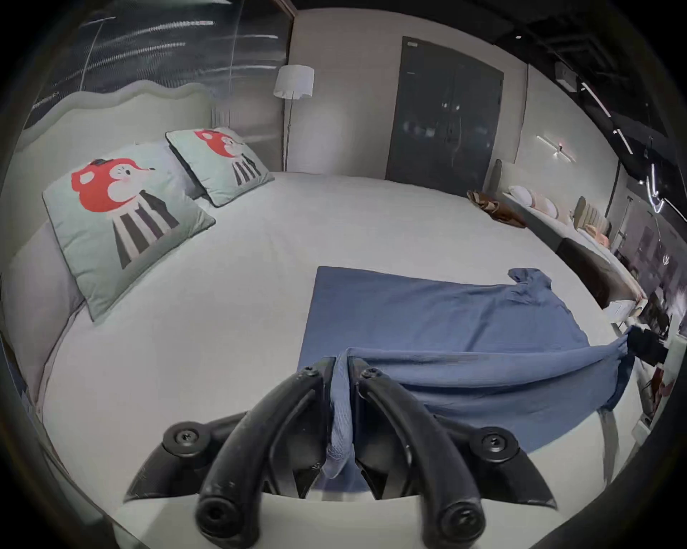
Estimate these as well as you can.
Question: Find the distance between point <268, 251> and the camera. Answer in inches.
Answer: 15.8 in

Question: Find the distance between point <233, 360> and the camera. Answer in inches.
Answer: 8.3 in

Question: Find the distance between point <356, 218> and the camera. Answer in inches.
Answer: 22.4 in

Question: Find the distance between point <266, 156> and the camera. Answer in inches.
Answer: 74.1 in

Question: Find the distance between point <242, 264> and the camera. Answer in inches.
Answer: 14.2 in

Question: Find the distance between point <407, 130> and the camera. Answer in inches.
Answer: 81.4 in

